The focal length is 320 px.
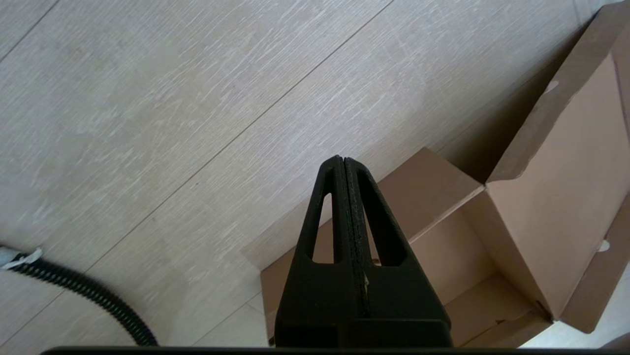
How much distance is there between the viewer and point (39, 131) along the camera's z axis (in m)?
0.336

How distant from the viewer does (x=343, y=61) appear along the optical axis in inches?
14.28

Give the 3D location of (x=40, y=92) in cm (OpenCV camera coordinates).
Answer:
(-27.8, -8.9, 32.1)

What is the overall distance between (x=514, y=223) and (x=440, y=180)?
0.095 m

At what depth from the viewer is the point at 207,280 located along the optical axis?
1.498ft

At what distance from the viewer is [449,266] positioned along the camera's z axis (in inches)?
20.73

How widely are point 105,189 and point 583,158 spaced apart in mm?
578

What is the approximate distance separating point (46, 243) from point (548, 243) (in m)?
0.627

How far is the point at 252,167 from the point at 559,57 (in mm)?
419

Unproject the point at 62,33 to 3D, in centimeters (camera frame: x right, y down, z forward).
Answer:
(-24.2, -14.1, 30.4)

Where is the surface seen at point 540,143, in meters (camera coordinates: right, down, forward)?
(0.223, -0.037, 0.313)

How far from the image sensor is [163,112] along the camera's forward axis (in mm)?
351

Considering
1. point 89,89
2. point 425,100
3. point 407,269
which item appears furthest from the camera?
point 425,100

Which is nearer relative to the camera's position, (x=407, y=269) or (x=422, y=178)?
(x=407, y=269)

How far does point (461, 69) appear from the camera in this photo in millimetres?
392

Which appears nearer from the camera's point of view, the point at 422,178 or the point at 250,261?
the point at 422,178

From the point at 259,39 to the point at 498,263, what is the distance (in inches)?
18.80

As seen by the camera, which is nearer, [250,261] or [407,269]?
[407,269]

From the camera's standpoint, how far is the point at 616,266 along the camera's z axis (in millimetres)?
457

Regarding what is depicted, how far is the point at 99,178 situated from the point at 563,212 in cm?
56.8

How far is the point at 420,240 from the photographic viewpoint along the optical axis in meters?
0.492

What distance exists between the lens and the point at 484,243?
488 millimetres

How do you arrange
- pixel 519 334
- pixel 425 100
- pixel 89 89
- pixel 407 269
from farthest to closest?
1. pixel 519 334
2. pixel 425 100
3. pixel 89 89
4. pixel 407 269
